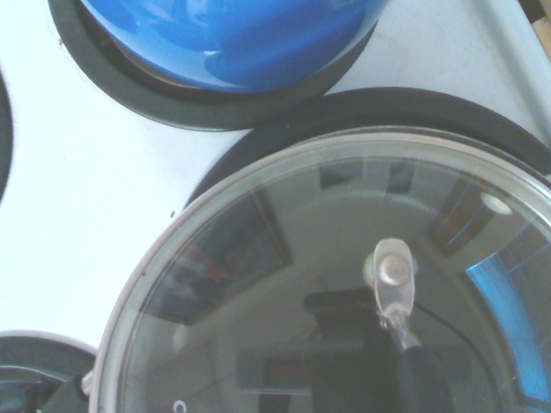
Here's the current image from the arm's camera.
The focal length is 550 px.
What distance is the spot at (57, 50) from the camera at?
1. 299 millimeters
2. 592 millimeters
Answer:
1.
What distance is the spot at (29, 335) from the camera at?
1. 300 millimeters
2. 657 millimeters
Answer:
1.
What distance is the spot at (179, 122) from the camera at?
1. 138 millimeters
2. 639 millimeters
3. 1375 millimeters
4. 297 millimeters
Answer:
4.
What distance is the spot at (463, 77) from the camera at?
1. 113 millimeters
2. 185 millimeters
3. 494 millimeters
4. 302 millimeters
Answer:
4.
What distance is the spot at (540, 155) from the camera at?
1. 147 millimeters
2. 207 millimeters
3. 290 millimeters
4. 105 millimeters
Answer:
3.
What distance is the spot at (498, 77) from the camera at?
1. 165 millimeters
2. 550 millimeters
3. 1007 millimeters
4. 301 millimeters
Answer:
4.
